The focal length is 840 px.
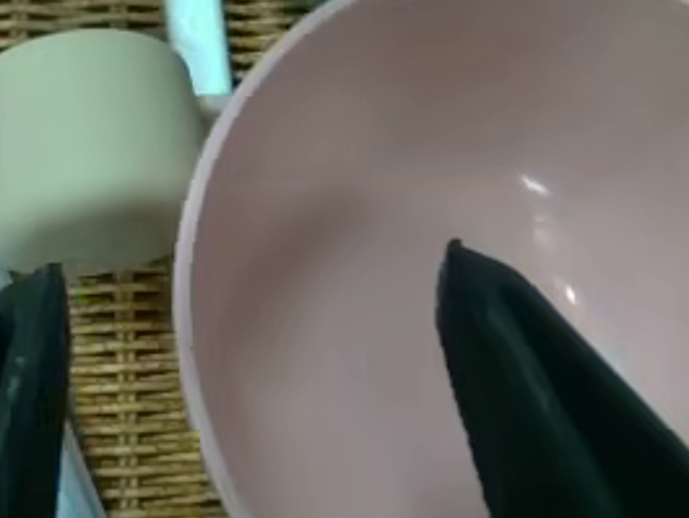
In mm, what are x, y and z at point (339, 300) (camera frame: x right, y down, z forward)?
(-2, 11, 223)

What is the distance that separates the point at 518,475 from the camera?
103 millimetres

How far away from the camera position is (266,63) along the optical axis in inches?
6.28

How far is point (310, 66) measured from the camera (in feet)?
0.549

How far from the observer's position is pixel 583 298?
0.222 metres

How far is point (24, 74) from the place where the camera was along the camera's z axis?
0.171m

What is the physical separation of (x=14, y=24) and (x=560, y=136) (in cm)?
14.6

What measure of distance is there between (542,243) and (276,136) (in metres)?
0.080

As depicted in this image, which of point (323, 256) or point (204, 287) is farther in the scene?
point (323, 256)

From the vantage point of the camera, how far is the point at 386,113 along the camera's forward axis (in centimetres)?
20.1

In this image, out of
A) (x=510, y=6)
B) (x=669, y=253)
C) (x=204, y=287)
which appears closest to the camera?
(x=204, y=287)

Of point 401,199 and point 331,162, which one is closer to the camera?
point 331,162

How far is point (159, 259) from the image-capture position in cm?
21.3

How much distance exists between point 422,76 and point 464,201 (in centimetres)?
3.9

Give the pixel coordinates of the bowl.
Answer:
(591, 316)

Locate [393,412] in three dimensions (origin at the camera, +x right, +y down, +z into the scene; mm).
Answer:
(12, 41, 226)

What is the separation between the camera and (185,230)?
0.146 m

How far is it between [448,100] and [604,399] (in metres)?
0.116
